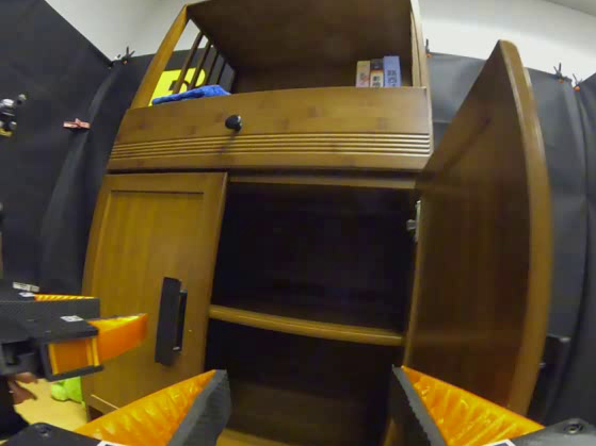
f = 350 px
Between the point at (178, 397) and the point at (251, 44), the nearer to the camera turns out to be the point at (178, 397).
Comparing the point at (116, 252) and the point at (64, 161), the smaller distance from the camera belongs to the point at (116, 252).
The depth of the point at (433, 34) is 1.217m.
The point at (476, 21) sits 1.216m from the camera.
Relative to the camera, the point at (60, 179) sits at a depth of 1.013m.
The segment joining the point at (178, 397) and the point at (60, 179) has a length of 1.243m.
